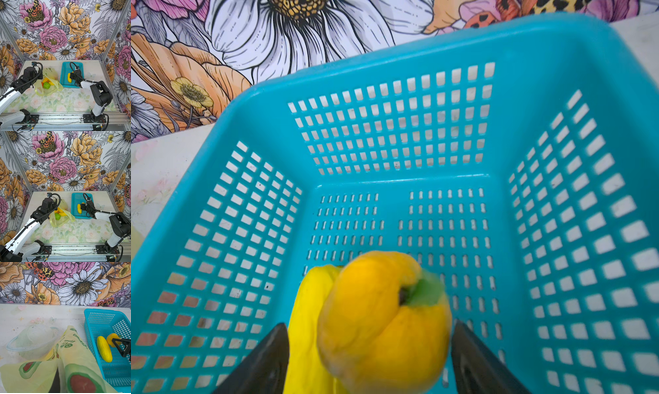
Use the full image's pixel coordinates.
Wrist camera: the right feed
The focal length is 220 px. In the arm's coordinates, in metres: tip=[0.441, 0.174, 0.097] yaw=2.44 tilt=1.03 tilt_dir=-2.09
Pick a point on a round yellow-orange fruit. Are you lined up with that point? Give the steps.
Round yellow-orange fruit: at (385, 317)
Going straight down, the gripper lands at: (367, 334)
Gap right in the picture ≈ 0.010 m
Gap up in the picture ≈ 0.005 m
Picture right, in the arm's axes = (cos(yaw), sin(yaw)) = (cos(2.44), sin(2.44)) = (-0.764, 0.645)
Picture up, in the arm's axes = (-sin(yaw), cos(yaw)) = (-0.645, -0.764)
Move = gap right × picture right + gap up × picture up = 0.010 × (-0.764, 0.645) + 0.005 × (-0.645, -0.764) = (-0.011, 0.003) m
Target = tip + move = (0.441, 0.174) + (-0.011, 0.003) = (0.430, 0.177) m
Length of the move = √((-0.011)² + 0.003²) = 0.011 m
Lined up (within 0.02 m)? 0.011 < 0.02, so yes
